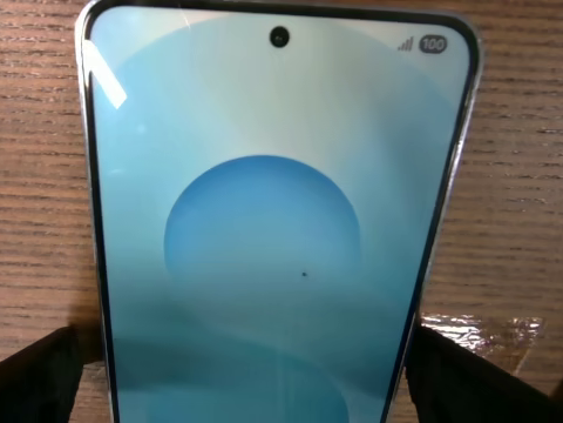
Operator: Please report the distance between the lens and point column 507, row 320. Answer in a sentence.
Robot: Looking through the camera, point column 507, row 320 is about 10.1 cm away.
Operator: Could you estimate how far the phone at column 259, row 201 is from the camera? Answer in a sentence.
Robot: The distance between the lens and the phone at column 259, row 201 is 7.4 cm.
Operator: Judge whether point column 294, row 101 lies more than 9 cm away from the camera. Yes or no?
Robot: No.
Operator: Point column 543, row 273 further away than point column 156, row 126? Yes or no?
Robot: Yes.
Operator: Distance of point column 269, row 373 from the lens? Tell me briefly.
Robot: Point column 269, row 373 sits 8.8 cm from the camera.
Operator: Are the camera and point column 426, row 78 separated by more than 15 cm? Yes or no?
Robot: No.
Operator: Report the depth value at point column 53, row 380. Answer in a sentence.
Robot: From where the picture was taken, point column 53, row 380 is about 7.7 cm away.
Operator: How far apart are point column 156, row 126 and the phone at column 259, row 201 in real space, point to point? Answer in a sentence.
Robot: Measured in 3D, the distance from point column 156, row 126 to the phone at column 259, row 201 is 2.4 cm.
